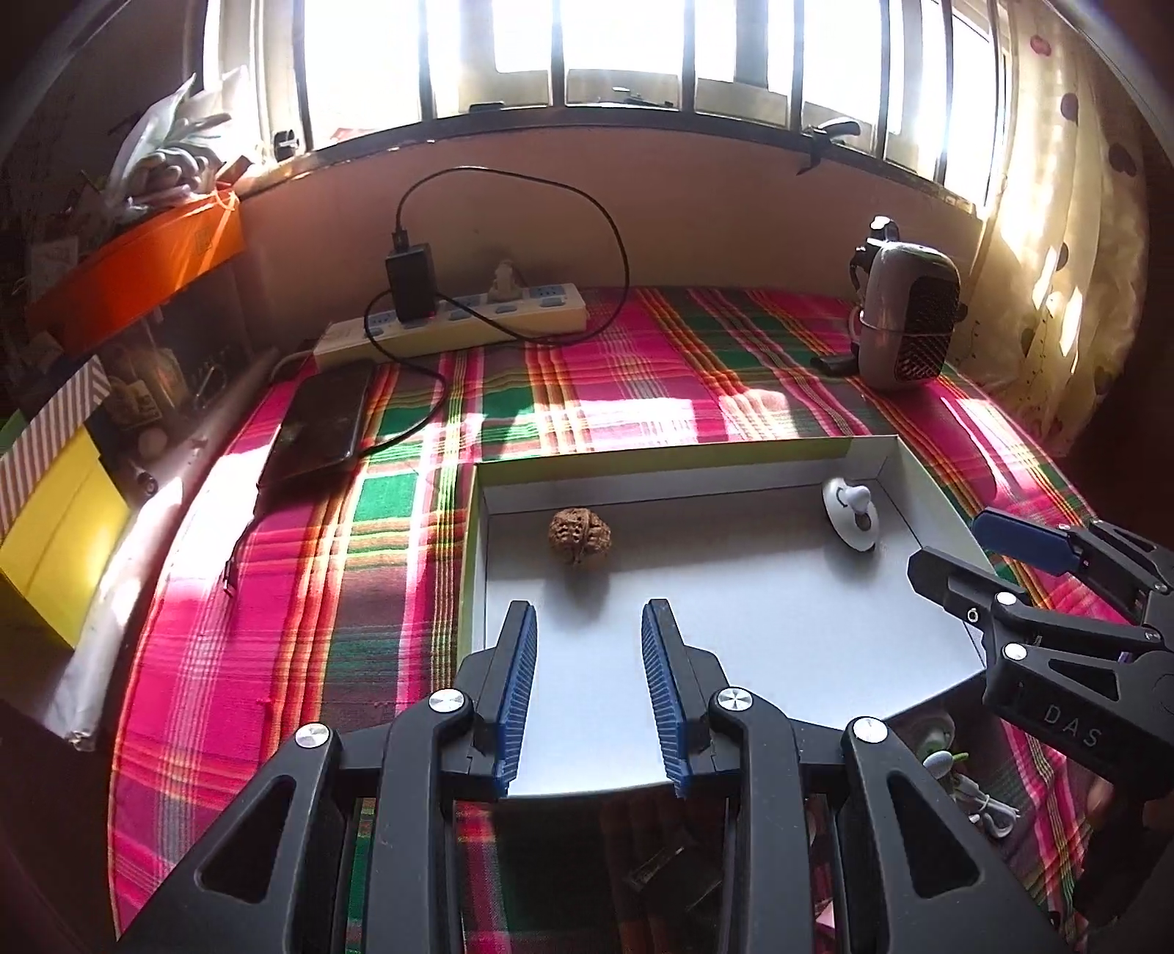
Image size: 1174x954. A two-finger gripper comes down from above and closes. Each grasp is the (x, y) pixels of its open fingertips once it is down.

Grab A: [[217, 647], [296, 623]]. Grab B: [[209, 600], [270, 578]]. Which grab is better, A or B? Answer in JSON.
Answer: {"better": "B", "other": "misses"}

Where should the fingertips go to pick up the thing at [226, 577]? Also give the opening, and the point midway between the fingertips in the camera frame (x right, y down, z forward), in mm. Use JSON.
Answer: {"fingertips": [[221, 576], [256, 559]], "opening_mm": 27, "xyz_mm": [-199, 40, 200]}

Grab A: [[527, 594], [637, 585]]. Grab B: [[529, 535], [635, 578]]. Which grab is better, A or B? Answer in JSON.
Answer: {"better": "B", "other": "slips"}

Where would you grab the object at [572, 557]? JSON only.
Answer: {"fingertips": [[529, 557], [632, 553]]}

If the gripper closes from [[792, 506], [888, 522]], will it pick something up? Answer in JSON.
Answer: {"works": true}

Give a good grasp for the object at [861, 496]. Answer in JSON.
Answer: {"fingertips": [[798, 514], [887, 531]]}

